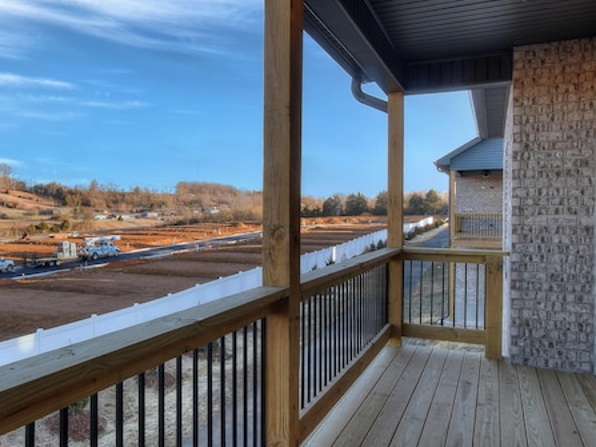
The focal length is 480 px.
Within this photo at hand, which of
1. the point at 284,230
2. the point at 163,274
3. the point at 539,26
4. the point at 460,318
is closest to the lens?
the point at 284,230

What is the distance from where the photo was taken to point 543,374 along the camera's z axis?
3.86 metres

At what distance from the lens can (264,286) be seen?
2.12m

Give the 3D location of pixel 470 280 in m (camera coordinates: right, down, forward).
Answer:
(3.08, 1.04, 8.89)

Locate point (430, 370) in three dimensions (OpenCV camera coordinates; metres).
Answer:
(1.03, 1.15, 3.85)

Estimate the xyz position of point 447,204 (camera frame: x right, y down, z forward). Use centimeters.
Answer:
(264, -33, 878)

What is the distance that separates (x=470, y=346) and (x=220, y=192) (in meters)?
2.90

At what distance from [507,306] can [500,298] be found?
44 cm

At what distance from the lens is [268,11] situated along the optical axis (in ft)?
6.64

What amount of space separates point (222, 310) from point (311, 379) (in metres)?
1.28

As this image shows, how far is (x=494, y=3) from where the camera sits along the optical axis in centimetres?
319

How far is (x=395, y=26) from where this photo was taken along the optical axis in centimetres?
356

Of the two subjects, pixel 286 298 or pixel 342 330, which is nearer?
pixel 286 298

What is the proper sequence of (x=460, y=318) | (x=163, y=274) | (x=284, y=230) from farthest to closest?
(x=460, y=318)
(x=163, y=274)
(x=284, y=230)

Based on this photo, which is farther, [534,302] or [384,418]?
[534,302]

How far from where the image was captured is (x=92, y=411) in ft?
3.77

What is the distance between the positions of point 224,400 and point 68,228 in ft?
3.69

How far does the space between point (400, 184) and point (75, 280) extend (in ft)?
9.48

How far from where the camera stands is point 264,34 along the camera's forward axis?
6.69ft

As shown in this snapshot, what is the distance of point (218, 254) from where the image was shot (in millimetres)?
3149

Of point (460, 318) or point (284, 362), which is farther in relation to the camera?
point (460, 318)

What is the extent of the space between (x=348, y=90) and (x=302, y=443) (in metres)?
3.00

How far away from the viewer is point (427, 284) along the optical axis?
23.8 ft
